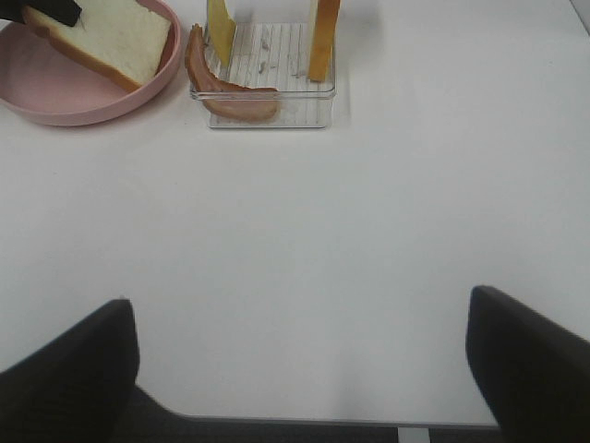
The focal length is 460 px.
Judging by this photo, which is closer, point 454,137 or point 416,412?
point 416,412

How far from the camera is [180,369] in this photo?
1.044 feet

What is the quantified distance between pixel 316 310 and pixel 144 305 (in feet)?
0.413

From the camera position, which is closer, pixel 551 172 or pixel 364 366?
pixel 364 366

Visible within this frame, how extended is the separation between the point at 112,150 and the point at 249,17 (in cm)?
24.8

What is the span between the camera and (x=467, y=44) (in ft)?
1.586

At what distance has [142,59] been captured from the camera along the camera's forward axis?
1.554 feet

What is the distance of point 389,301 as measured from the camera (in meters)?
0.337

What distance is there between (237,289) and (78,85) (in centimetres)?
28.4

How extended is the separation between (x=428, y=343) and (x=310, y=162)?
0.179 meters

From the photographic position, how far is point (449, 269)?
1.140 feet

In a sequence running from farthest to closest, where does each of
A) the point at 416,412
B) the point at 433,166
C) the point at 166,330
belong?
1. the point at 433,166
2. the point at 166,330
3. the point at 416,412

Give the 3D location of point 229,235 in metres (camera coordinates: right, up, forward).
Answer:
(-0.053, -0.011, 0.371)

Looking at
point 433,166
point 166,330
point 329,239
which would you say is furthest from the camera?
point 433,166

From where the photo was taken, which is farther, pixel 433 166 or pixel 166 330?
pixel 433 166

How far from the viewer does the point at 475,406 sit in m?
0.298

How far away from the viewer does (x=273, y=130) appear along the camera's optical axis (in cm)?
43.1

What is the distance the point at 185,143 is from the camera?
0.426 meters

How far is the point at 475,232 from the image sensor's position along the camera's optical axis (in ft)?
1.194

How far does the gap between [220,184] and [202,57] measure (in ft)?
0.395

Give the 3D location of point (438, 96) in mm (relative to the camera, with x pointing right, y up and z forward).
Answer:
(138, 121, 445)

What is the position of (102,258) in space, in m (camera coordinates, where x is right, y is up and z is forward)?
(-0.150, -0.029, 0.365)

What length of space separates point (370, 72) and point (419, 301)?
24.9 cm
